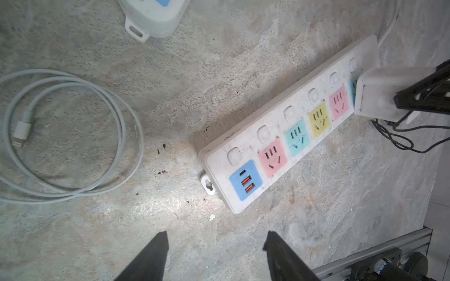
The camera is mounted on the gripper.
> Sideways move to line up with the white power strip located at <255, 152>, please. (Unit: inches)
right: 1.6 in
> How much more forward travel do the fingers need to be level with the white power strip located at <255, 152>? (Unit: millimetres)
88 mm
